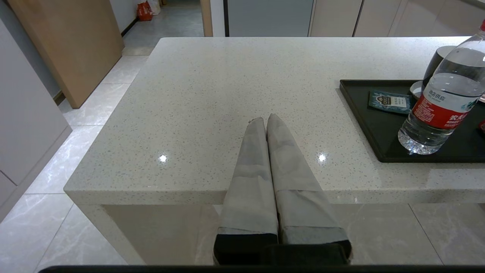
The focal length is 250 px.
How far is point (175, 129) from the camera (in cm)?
46.5
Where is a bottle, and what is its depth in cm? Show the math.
Position in the image: (452, 93)
Opposite edges: (433, 75), (474, 105)
Span in the image = sqrt((474 - 433)^2 + (105 - 75)^2) = 51 px
Actual span ≈ 6.6 cm
Depth = focal length * actual span / span in the image = 250 * 6.6 / 51 = 32.4 cm
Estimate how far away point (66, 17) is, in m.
1.67
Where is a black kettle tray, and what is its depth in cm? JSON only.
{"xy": [462, 149], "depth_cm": 42.2}
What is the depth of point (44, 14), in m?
1.49
